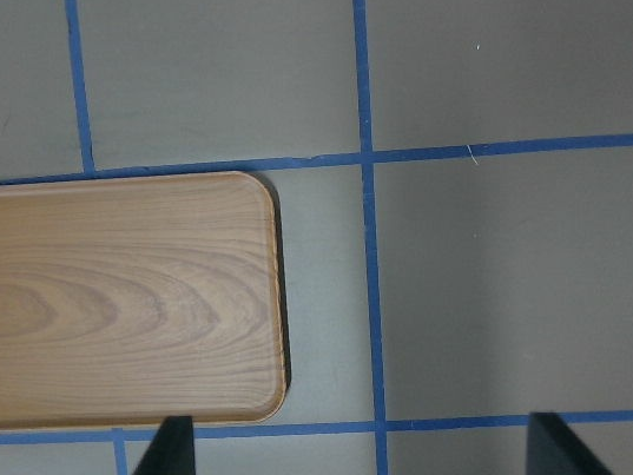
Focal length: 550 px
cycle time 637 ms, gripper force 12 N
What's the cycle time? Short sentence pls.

The cycle time is 637 ms.

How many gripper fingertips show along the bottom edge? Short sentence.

Two dark fingertips are visible.

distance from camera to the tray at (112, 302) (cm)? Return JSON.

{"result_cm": 49.4}

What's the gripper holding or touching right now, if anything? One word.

Nothing

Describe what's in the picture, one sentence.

A wood-grain tray with rounded corners sits at the left on a grey surface marked with a grid of blue lines, with dark gripper tips at the bottom edge.

